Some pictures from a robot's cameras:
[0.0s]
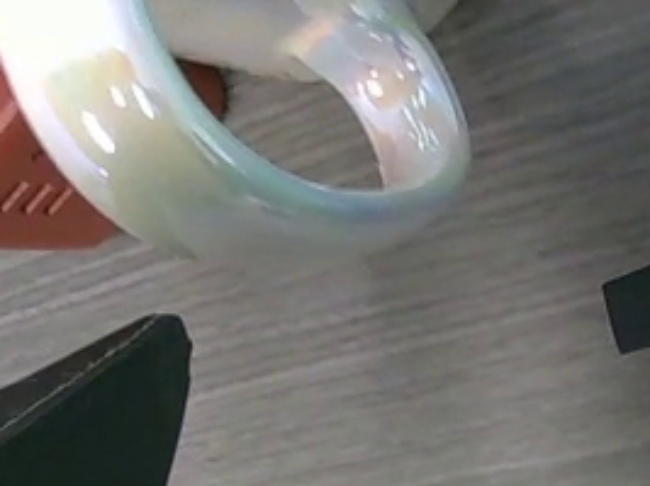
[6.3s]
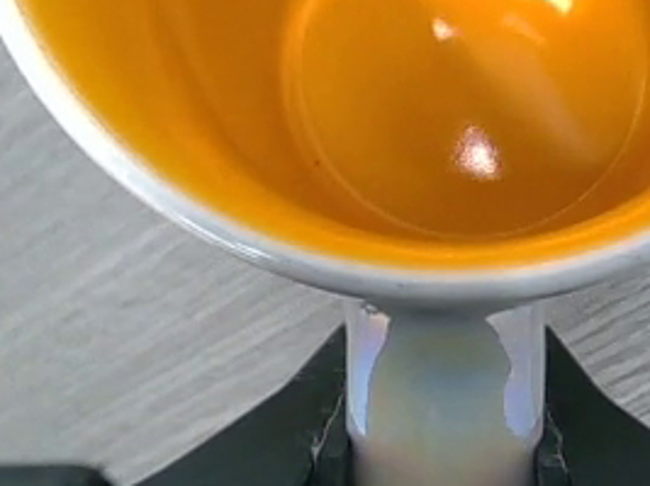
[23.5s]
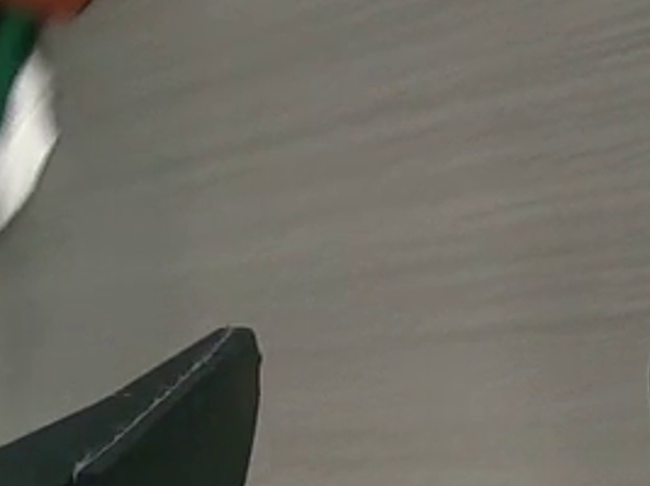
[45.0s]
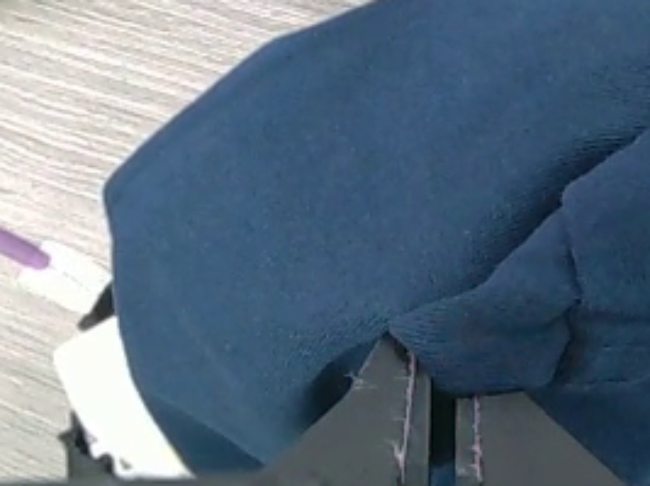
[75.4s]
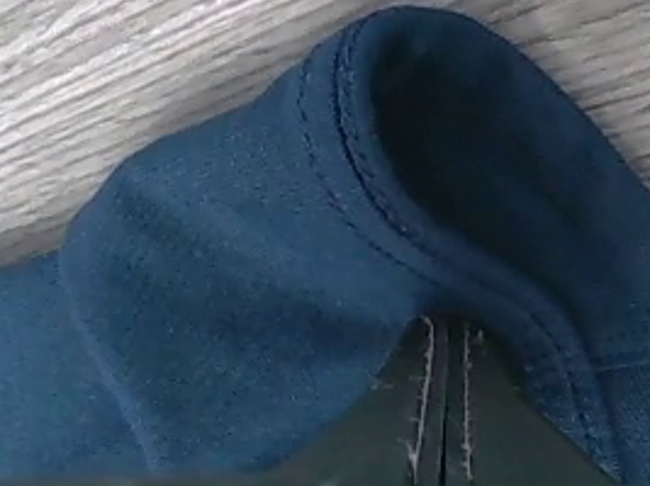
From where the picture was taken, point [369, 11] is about 0.13 m away.
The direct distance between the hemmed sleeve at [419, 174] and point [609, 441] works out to 0.05 m.
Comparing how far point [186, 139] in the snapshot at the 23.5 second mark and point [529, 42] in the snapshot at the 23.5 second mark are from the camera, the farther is point [186, 139] in the snapshot at the 23.5 second mark.
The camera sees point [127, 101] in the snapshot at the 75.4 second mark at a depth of 0.16 m.
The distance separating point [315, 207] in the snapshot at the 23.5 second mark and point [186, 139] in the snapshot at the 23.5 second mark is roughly 0.11 m.
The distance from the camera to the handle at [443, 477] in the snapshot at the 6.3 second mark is 0.09 m.
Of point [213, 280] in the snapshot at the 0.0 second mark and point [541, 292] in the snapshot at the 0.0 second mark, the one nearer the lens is point [541, 292] in the snapshot at the 0.0 second mark.
